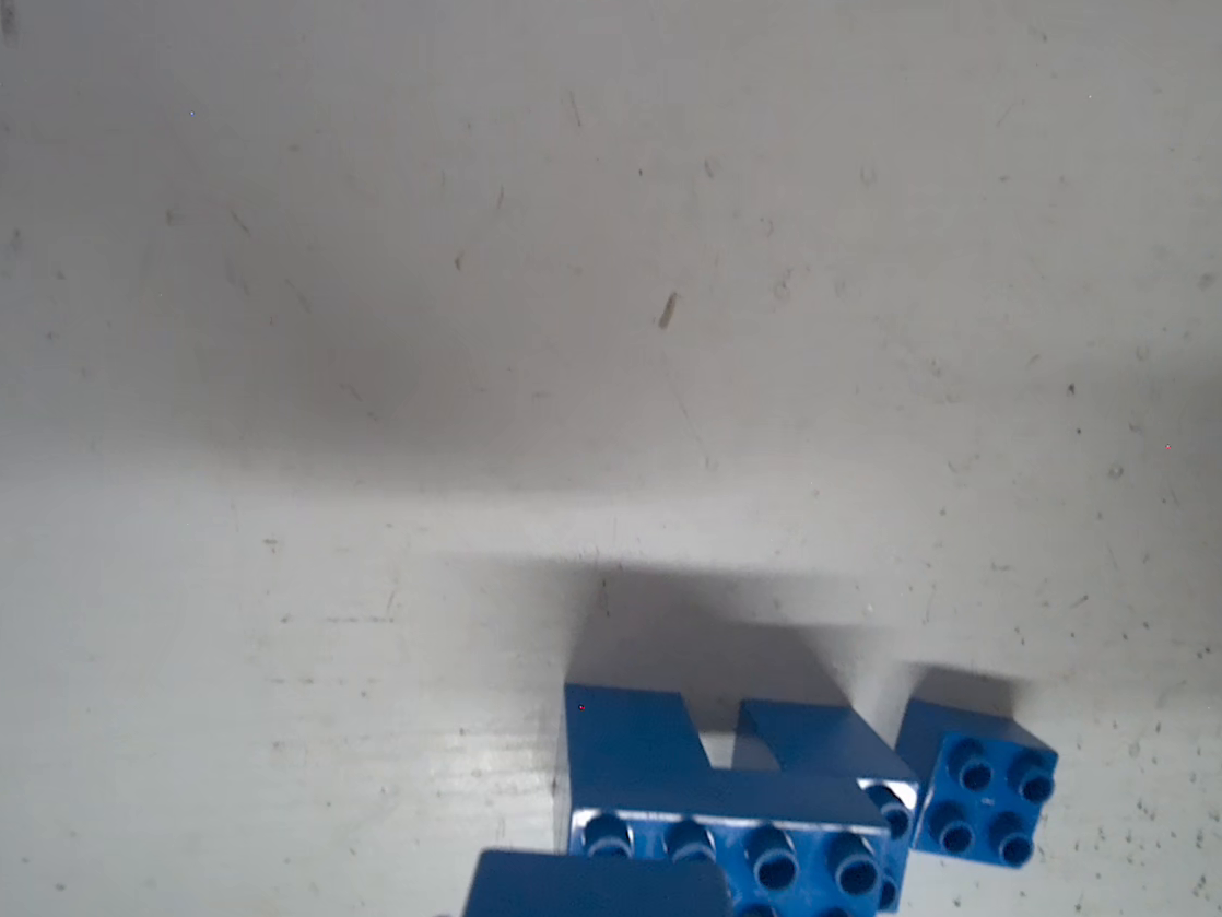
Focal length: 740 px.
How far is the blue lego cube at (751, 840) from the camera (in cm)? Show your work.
Physical span ≈ 6.7 cm
Edge pixels: (565, 750), (878, 901)
Span in pixels = √((878 − 565)² + (901 − 750)²) = 348 px
Distance from the camera = focal length × physical span / span in pixels = 740 × 6.7 / 348 = 14.2 cm
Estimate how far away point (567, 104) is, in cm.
16.8
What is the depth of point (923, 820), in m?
0.186
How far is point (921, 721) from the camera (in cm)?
19.2
